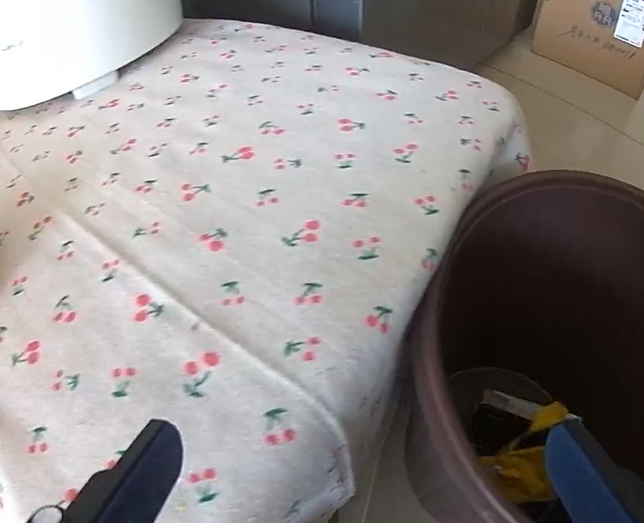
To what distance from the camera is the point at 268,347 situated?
16.0cm

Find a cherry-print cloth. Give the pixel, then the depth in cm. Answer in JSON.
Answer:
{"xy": [241, 212], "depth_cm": 20.7}

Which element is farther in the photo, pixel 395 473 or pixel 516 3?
pixel 516 3

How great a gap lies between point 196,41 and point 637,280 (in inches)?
17.38

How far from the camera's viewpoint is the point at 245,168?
9.09 inches

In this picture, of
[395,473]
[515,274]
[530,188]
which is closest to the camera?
[530,188]

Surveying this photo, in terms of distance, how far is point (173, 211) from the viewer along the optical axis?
21.3 centimetres

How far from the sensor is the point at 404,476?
41.6cm

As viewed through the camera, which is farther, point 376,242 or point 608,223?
point 608,223

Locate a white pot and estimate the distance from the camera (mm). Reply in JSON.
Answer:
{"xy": [65, 1], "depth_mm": 247}

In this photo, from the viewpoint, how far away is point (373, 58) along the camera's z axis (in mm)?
309

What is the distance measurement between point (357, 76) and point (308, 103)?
1.99 inches

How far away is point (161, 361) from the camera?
159mm

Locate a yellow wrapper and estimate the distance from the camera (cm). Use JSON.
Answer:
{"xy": [523, 466], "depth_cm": 33.5}

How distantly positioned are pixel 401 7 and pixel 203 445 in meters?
0.534

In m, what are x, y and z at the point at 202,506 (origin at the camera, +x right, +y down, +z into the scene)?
(-0.042, 0.080, 0.123)

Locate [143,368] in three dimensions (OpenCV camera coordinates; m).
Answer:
(-0.071, 0.040, 0.157)

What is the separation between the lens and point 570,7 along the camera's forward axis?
2.657 feet

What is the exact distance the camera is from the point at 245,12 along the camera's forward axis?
0.522m
